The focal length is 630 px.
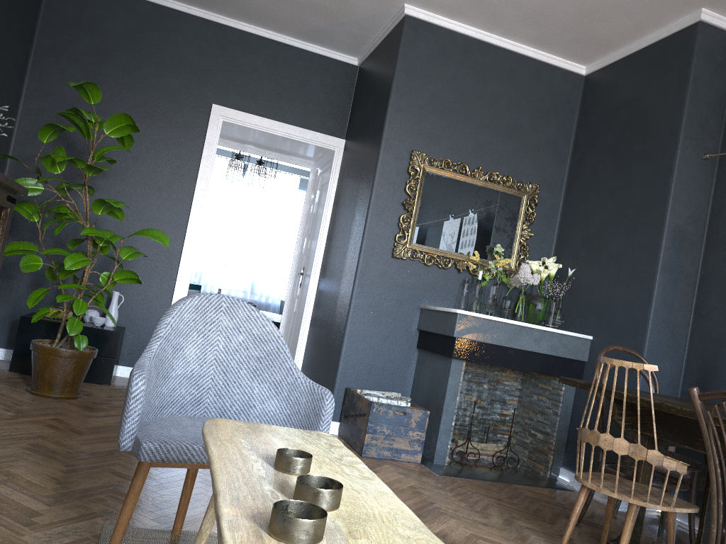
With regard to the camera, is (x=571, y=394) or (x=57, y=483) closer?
(x=57, y=483)

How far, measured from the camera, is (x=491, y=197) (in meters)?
4.58

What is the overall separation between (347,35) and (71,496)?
402cm

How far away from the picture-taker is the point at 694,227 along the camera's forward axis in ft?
12.4

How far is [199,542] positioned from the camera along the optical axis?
4.22ft

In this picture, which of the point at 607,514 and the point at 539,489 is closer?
the point at 607,514

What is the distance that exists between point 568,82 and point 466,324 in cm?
220

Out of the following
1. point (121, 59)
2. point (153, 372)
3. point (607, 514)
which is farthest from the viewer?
point (121, 59)

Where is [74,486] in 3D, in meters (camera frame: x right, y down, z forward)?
(-1.08, 0.77, 2.35)

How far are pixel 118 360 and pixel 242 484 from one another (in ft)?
14.0

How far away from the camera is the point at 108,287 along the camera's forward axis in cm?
397

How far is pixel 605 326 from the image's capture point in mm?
4052

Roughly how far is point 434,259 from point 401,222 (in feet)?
1.19

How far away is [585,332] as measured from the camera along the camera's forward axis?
4230 millimetres

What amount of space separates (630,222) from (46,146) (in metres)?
4.23

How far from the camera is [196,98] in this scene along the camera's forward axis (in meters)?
5.08

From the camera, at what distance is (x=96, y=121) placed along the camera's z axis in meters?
3.95

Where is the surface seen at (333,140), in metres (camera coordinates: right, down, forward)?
(-0.25, -1.21, 5.38)

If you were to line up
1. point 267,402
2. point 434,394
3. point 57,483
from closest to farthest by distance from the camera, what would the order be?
point 267,402 < point 57,483 < point 434,394

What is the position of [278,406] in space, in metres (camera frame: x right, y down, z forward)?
(-0.29, 0.42, 2.12)

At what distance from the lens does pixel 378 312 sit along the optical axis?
172 inches

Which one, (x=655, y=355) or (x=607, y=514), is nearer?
(x=607, y=514)

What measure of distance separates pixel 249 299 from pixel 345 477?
875cm
